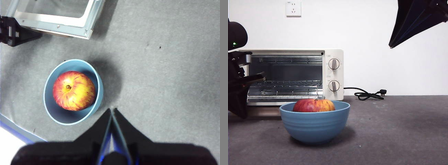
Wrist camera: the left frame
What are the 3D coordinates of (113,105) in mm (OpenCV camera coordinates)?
(1, 46, 307)

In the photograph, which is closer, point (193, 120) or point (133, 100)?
point (193, 120)

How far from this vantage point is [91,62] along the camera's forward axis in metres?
0.347

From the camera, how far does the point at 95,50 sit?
348 mm

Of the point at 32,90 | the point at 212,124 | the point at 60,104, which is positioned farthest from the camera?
the point at 32,90

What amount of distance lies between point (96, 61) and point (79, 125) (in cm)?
14.2

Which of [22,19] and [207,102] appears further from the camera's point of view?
[22,19]

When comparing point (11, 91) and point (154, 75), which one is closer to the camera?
point (154, 75)

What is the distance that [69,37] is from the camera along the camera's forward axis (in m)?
0.385

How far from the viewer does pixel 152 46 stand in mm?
301

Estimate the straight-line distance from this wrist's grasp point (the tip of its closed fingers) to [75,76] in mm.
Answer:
162

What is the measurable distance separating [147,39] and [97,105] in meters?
0.162

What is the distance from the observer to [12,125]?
1.286 feet

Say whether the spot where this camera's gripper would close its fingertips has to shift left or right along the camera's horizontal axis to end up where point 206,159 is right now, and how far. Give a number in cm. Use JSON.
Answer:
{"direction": "right", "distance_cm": 3.2}

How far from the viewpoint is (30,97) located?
1.278ft

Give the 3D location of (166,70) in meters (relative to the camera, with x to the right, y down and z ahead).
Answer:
(0.098, -0.020, 0.282)

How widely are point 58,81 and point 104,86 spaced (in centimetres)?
9.1

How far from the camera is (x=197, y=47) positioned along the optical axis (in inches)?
10.64

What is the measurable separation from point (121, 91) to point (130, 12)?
170 millimetres

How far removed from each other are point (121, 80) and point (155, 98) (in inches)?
2.92

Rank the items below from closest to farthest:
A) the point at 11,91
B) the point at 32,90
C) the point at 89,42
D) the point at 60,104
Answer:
the point at 60,104 → the point at 89,42 → the point at 32,90 → the point at 11,91

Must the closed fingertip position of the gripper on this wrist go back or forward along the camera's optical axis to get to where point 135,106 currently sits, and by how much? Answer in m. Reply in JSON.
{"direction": "forward", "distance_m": 0.155}

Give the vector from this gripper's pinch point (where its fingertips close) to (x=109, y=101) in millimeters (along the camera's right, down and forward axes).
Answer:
(-6, 13, 178)

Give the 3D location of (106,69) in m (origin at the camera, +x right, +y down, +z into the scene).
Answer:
(-0.013, -0.026, 0.328)

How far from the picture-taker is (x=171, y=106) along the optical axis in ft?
0.878

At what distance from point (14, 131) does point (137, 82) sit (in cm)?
32.8

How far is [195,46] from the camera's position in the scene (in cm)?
27.2
